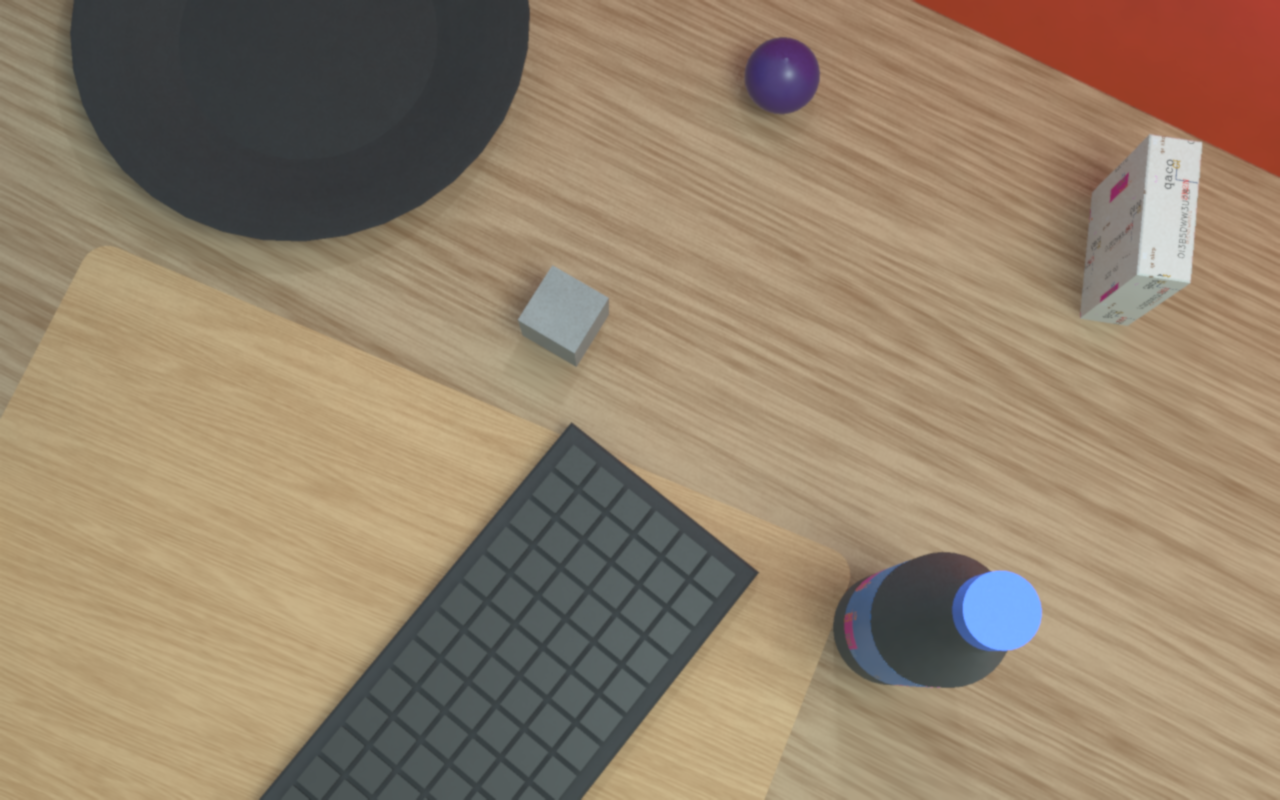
<question>Depth reading at the bottle at (934, 621)? No need to be exact. Use a full sentence.</question>
<answer>In camera coordinates, the bottle at (934, 621) has a depth of 58 centimetres.</answer>
<question>What is the distance between the camera and the cube at (564, 316)? No need to be exact. Use a full sentence.</question>
<answer>The cube at (564, 316) lies at roughly 76 centimetres from the camera.</answer>
<question>For the log: distance between the ball at (782, 75) and the point at (246, 131)? No need to be exact. Use a full sentence.</question>
<answer>In the real scene, the ball at (782, 75) and the point at (246, 131) are separated by 31 centimetres, point to point.</answer>
<question>Tell me how far into the scene the box at (1142, 231) sits, measured from the camera. No need to be exact. Use a full sentence.</question>
<answer>In camera coordinates, the box at (1142, 231) has a depth of 71 centimetres.</answer>
<question>Quick one: depth of the ball at (782, 75)? No need to be exact. Use a full sentence.</question>
<answer>Judging by eye, the ball at (782, 75) is 78 centimetres from the camera.</answer>
<question>how far is it the box at (1142, 231) to the bottle at (934, 621)
No need to be exact. Reply in plain English.</question>
<answer>Straight-line distance, the box at (1142, 231) to the bottle at (934, 621): 26 centimetres.</answer>
<question>From this vantage point, how far off is the point at (808, 154)? No need to be exact. Use a full sentence.</question>
<answer>The point at (808, 154) lies at roughly 82 centimetres from the camera.</answer>
